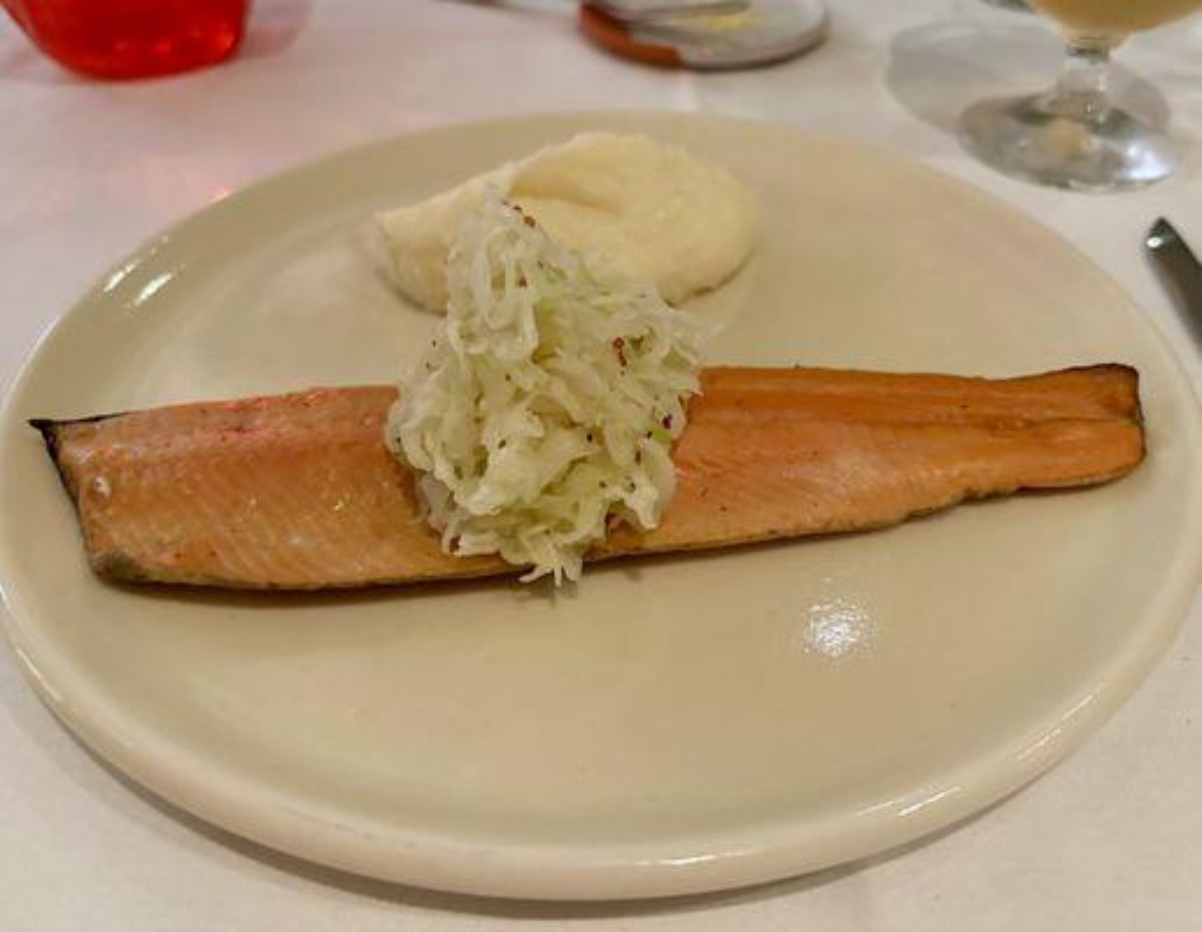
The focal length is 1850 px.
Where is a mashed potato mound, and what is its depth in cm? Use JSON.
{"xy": [592, 213], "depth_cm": 46.8}
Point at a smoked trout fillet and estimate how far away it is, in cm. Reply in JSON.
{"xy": [730, 469], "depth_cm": 40.0}
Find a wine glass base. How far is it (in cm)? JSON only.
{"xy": [1068, 145], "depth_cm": 54.4}
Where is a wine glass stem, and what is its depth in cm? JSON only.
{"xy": [1082, 85], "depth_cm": 55.0}
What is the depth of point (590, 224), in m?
0.466
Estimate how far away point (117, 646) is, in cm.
37.1
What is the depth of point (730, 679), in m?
0.369
